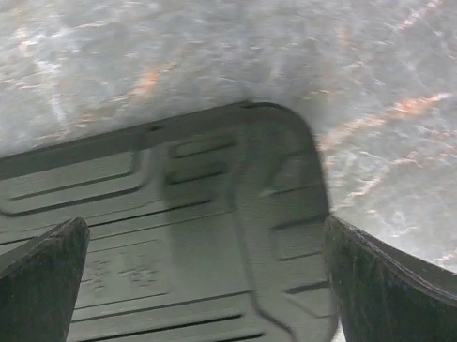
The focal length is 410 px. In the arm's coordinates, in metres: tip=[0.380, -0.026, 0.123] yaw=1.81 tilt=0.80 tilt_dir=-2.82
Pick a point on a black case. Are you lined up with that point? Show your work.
Black case: pixel (193, 187)
Where the gripper would land if lowered vertically: (214, 206)
Offset right in the image ≈ -0.010 m
Offset up in the image ≈ 0.010 m
Image right, in the arm's axes = (cos(yaw), sin(yaw)) = (cos(1.81), sin(1.81)) = (-0.237, 0.972)
Image up, in the arm's axes = (-sin(yaw), cos(yaw)) = (-0.972, -0.237)
Move = offset right · image right + offset up · image up = -0.010 · (-0.237, 0.972) + 0.010 · (-0.972, -0.237) = (-0.007, -0.012) m
Goal = tip + move = (0.380, -0.026) + (-0.007, -0.012) = (0.373, -0.038) m
Length of the move = √((-0.007)² + (-0.012)²) = 0.014 m
Lined up (within 0.02 m)? 0.014 < 0.02, so yes
